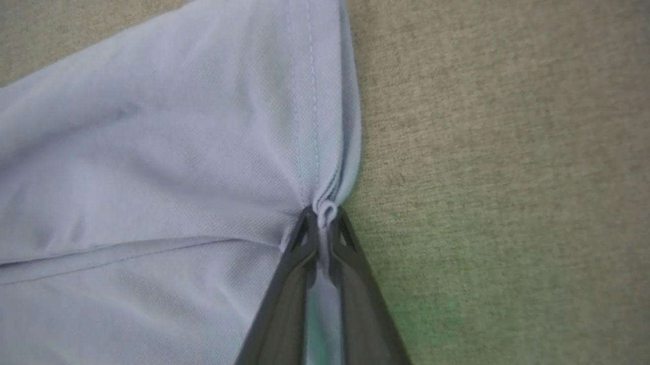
Operator: What distance is there between the spot at pixel (200, 133) and the spot at pixel (154, 106)? [cm]
Robot: 2.4cm
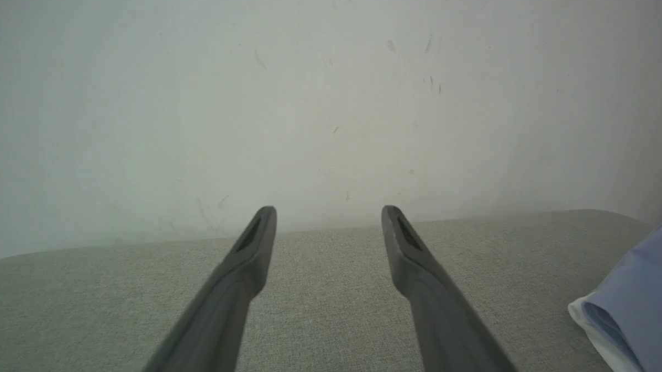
Operator: What distance is there between the spot at pixel (533, 132) and the spot at pixel (229, 62)? [cm]
Robot: 58.0cm
